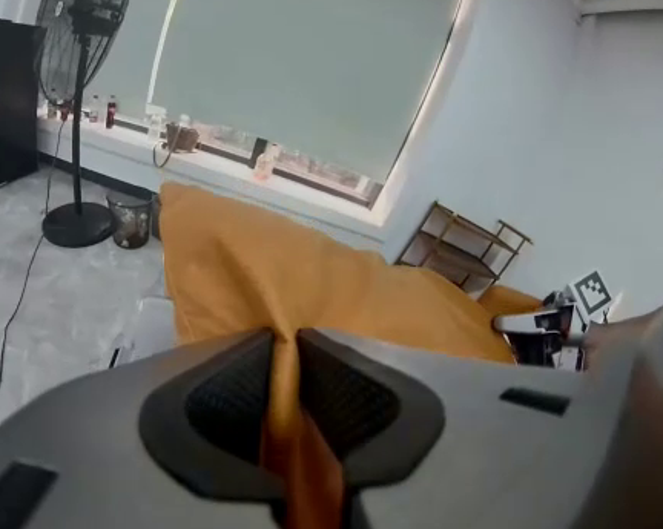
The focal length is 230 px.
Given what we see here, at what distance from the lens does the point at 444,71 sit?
3.779ft

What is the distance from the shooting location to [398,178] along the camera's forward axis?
151.0cm

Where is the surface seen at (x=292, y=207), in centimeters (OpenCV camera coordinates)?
(-24.3, -35.7, 141.2)

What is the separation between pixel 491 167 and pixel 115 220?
2411mm

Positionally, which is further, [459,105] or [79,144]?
[459,105]

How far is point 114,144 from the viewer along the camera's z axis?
100.2 cm

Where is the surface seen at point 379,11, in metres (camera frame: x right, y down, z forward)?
(0.401, -1.552, 0.945)

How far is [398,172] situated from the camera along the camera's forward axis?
59.93 inches

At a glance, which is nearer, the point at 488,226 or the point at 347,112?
the point at 347,112

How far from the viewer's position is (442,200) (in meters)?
1.55

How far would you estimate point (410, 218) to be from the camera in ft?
5.26

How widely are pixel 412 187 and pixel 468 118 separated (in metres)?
0.60

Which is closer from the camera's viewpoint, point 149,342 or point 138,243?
point 149,342

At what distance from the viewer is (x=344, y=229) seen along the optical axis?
1545 millimetres

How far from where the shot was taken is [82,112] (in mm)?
888

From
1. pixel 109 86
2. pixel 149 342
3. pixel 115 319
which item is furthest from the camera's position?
pixel 109 86

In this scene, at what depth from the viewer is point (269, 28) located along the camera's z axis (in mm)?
933

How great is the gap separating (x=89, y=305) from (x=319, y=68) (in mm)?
1790

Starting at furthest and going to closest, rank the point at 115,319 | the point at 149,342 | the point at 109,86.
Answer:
the point at 109,86 → the point at 115,319 → the point at 149,342

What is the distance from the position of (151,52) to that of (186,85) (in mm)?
395

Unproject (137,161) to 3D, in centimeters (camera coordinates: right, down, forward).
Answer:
(-129.5, -65.3, 110.7)

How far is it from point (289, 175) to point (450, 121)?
45.50 inches

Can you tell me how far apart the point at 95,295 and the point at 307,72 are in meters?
1.70
